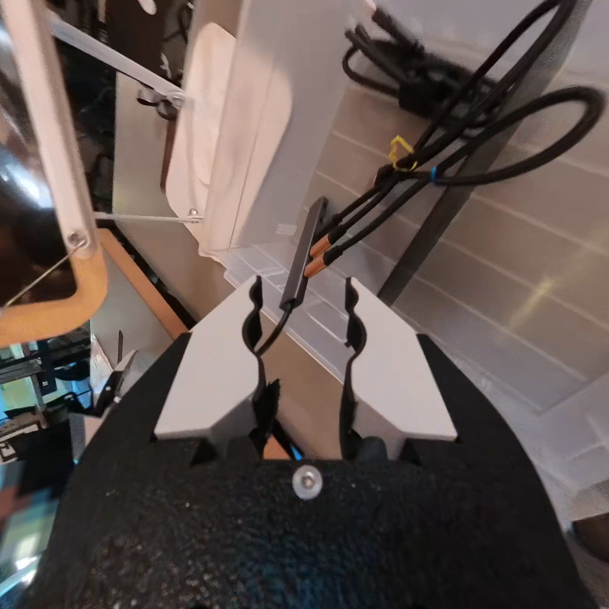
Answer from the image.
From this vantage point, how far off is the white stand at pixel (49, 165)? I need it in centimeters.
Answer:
Estimated at 18.4 centimeters.
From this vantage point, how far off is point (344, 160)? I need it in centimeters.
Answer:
Estimated at 22.9 centimeters.
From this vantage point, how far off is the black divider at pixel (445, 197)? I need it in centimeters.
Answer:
Estimated at 18.4 centimeters.
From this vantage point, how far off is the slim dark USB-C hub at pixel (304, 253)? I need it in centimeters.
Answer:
Estimated at 19.5 centimeters.
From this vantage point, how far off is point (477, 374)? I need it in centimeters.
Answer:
Estimated at 20.5 centimeters.
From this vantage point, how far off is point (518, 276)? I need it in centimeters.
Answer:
Estimated at 17.6 centimeters.
